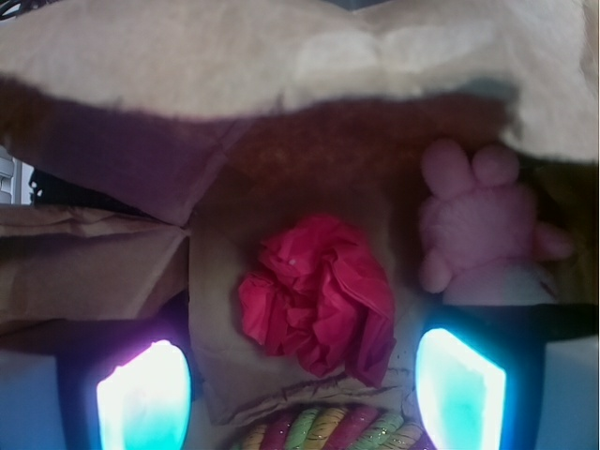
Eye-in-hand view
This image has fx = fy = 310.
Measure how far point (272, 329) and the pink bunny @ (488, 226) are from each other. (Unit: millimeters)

Estimated: 92 mm.

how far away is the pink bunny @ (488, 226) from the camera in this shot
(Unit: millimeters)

Looks like 116 mm.

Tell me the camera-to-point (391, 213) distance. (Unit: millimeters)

It's roughly 153 mm from the lens.

